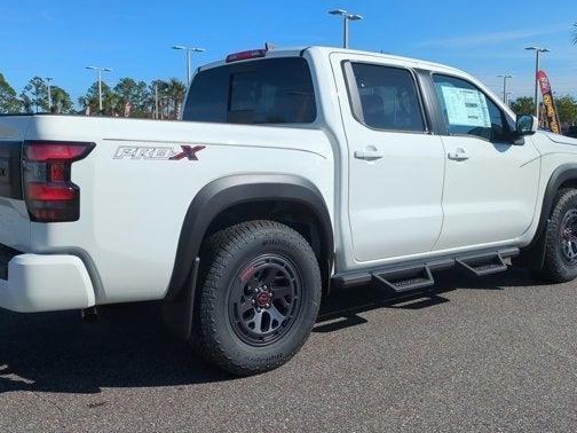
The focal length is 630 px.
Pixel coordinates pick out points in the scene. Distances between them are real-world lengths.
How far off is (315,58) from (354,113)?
0.45 meters

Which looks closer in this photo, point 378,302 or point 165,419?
point 165,419

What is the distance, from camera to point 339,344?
4264 millimetres

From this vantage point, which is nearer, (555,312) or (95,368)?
(95,368)

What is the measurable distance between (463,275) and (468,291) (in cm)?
66

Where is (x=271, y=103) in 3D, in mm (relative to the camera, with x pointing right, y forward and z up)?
(-120, 4525, 811)

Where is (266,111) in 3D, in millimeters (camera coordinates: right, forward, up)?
(-162, 4549, 758)

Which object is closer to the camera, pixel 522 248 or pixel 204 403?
pixel 204 403

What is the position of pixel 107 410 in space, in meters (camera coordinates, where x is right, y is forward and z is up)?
(-0.93, 3.24, -0.99)

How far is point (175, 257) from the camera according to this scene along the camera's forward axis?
3.28 m

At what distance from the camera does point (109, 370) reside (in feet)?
12.4

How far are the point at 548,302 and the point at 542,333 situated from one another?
906 millimetres

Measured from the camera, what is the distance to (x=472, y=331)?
15.1ft

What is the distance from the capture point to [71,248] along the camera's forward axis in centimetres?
298

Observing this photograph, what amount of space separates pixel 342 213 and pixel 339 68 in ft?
3.27

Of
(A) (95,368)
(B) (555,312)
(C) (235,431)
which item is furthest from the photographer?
(B) (555,312)

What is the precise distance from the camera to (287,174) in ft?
12.1

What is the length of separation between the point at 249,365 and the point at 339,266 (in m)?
0.92

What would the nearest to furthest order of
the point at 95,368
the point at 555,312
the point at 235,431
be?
the point at 235,431 < the point at 95,368 < the point at 555,312

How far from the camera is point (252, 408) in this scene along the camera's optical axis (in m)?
3.30

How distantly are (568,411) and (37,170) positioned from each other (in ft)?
9.52

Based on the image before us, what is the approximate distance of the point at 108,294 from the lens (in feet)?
10.3

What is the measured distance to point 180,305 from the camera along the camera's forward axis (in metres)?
3.40
